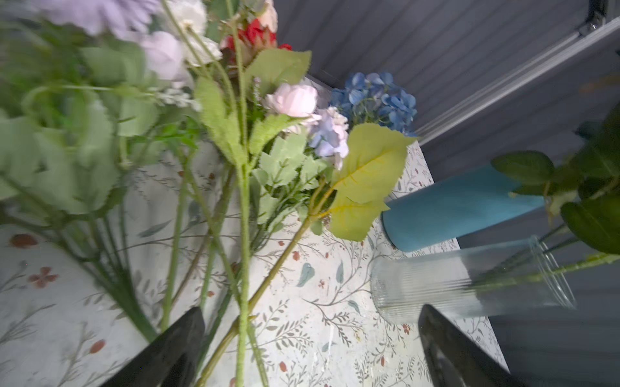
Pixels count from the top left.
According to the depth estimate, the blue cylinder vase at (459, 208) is 32.3 cm from the camera.
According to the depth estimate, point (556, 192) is 20.3 cm from the camera.
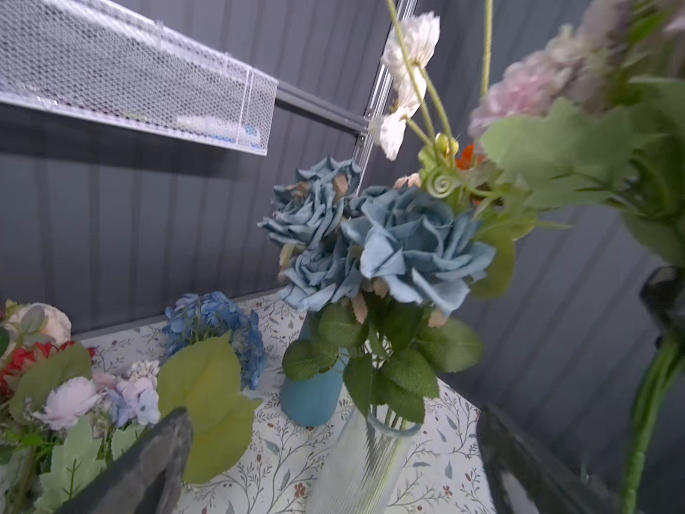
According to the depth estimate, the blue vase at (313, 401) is 44.2 cm from the camera.
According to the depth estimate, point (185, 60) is 38.4 cm from the camera.
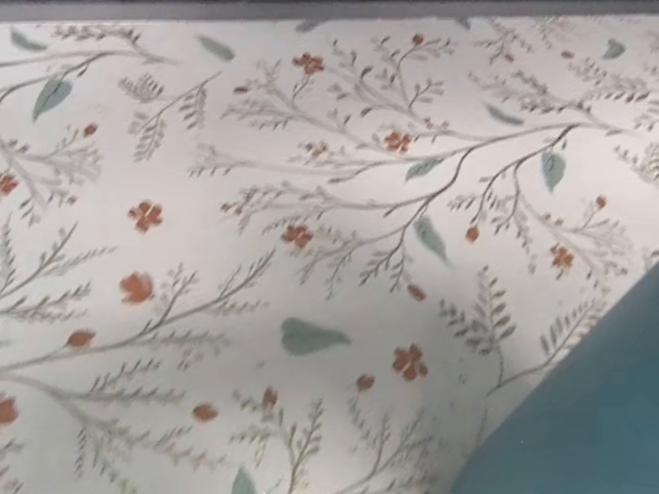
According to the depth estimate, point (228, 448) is 26.3 cm from the camera.
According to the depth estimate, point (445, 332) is 31.2 cm from the camera.
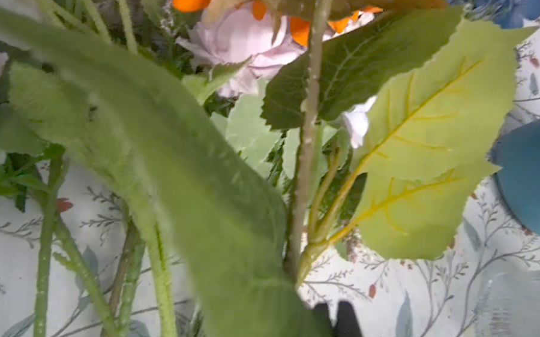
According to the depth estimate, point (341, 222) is 24.4 cm from the camera.
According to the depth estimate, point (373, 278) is 29.3 cm from the camera.
